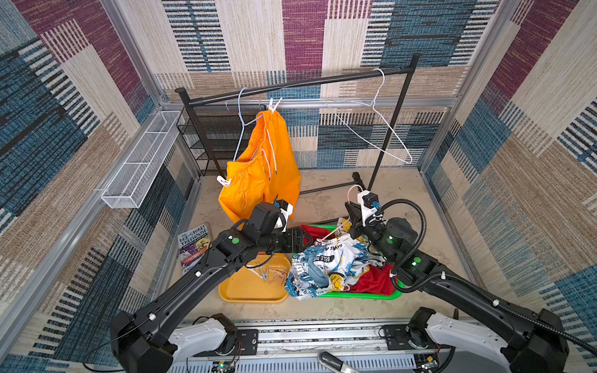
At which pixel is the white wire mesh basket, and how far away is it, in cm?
(130, 186), 72.1 cm
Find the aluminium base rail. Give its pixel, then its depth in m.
(366, 347), 0.742 m
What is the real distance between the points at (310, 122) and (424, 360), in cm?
95.7
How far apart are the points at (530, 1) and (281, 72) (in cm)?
76.1
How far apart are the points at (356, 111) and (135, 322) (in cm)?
99.2
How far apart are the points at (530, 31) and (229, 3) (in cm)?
87.4
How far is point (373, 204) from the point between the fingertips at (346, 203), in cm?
14.4
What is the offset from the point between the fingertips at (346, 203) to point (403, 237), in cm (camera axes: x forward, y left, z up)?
-19.8, -8.8, -6.7
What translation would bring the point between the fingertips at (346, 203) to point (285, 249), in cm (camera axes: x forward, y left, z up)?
-8.5, 18.1, -12.0
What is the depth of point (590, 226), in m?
0.540
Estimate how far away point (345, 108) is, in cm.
101.0
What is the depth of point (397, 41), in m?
0.805
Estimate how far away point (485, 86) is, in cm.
84.0
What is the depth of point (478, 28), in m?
0.782
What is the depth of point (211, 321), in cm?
63.5
